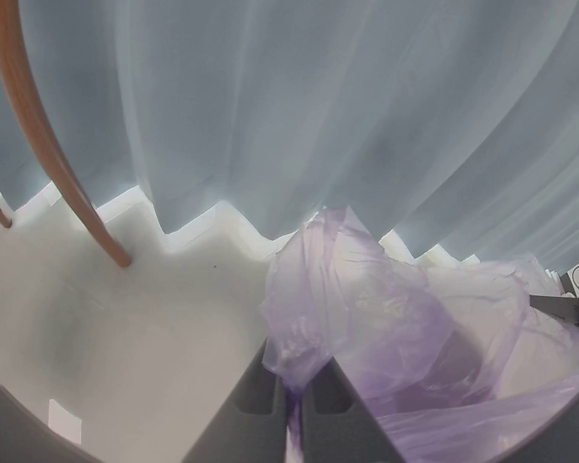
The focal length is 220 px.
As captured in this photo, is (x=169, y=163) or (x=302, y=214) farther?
(x=302, y=214)

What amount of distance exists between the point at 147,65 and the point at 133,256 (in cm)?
32.6

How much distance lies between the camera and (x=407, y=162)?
299mm

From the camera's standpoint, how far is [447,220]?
0.426m

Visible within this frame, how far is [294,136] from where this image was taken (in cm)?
24.6

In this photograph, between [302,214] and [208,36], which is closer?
[208,36]

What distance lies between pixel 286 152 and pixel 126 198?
1.201 ft

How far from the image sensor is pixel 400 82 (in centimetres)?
24.4

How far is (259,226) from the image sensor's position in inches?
15.58

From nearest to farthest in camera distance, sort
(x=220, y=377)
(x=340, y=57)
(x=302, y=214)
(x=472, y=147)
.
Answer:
(x=340, y=57), (x=472, y=147), (x=220, y=377), (x=302, y=214)

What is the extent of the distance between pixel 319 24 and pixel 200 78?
5.73 inches

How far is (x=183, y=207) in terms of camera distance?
1.162 feet

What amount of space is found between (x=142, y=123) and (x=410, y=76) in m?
0.353

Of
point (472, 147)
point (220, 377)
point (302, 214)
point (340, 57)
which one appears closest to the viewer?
point (340, 57)

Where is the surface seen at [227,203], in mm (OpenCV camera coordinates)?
(-142, -63, 480)

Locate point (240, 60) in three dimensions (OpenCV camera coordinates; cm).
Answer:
(-6.2, -21.5, 22.1)

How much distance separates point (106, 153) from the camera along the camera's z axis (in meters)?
0.288

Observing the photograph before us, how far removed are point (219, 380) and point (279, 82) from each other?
421 millimetres

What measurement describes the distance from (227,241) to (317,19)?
0.389 meters

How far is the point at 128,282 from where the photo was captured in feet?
1.060

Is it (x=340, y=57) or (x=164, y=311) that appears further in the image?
(x=164, y=311)

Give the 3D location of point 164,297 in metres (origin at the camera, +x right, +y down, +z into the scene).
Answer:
(-0.213, 0.115, 0.333)

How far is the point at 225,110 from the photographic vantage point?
270 millimetres
